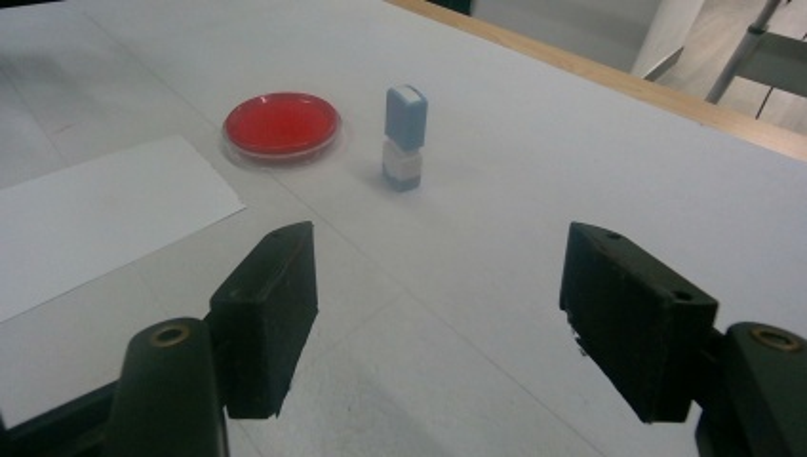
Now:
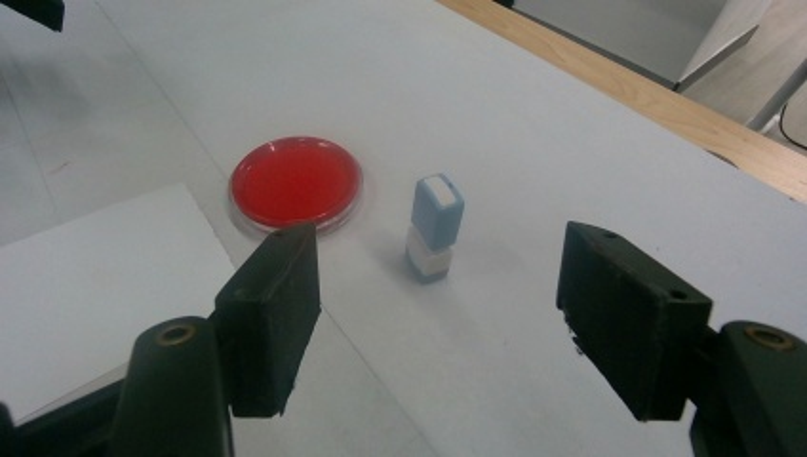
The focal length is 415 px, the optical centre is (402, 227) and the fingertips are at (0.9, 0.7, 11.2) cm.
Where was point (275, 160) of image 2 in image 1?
[264, 108]
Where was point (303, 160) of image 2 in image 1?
[289, 108]
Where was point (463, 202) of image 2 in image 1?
[426, 102]
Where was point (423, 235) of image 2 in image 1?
[395, 139]
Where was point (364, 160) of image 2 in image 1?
[341, 113]
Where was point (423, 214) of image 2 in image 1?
[394, 120]
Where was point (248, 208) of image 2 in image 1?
[241, 143]
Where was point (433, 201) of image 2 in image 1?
[402, 100]
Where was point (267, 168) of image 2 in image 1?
[257, 113]
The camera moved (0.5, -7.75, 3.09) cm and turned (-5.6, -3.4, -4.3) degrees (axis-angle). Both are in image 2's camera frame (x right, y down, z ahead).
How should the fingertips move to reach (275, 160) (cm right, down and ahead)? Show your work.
Match in image 1: (264, 108)
Lens distortion: small
With the camera's turn undone = (264, 108) rotated by (5.6, 3.4, 4.3) degrees = (298, 56)
Disparity in y = 56 − 160 = -104 px
Pixels from centre = 56 − 227 = -171 px
Depth = (focal length × move down − pixels from centre × move ahead) ÷ disparity = (415 × (-7.75) − (-171) × 3.09) ÷ (-104) = (-3216.25 − (-528.39)) ÷ (-104) = -2687.86 ÷ (-104) = 25.8 cm
Right of the camera = (x − centre x) × depth ÷ focal length = (275 − 402) × 25.8 ÷ 415 = -7.9 cm
Down from the camera = (y − centre y) × depth ÷ focal length = (160 − 227) × 25.8 ÷ 415 = -4.2 cm
From the fingertips = (right, down, depth) − fingertips = (-7.9, -4.2, 25.8) − (0.9, 0.7, 11.2) = (-8.8, -4.9, 14.6) cm
Would closing now pinch that exact spot? no
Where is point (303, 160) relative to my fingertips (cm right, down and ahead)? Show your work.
Match in image 1: (289, 108)
Lens distortion: small
With the camera's turn undone = (289, 108) rotated by (5.6, 3.4, 4.3) degrees = (323, 57)
Disparity in y = 57 − 160 = -103 px
Pixels from centre = 57 − 227 = -170 px
Depth = (focal length × move down − pixels from centre × move ahead) ÷ disparity = (415 × (-7.75) − (-170) × 3.09) ÷ (-103) = (-3216.25 − (-525.3)) ÷ (-103) = -2690.95 ÷ (-103) = 26.1 cm
Right of the camera = (x − centre x) × depth ÷ focal length = (303 − 402) × 26.1 ÷ 415 = -6.2 cm
Down from the camera = (y − centre y) × depth ÷ focal length = (160 − 227) × 26.1 ÷ 415 = -4.2 cm
From the fingertips = (right, down, depth) − fingertips = (-6.2, -4.2, 26.1) − (0.9, 0.7, 11.2) = (-7.1, -4.9, 14.9) cm
Would closing now pinch that exact spot? no
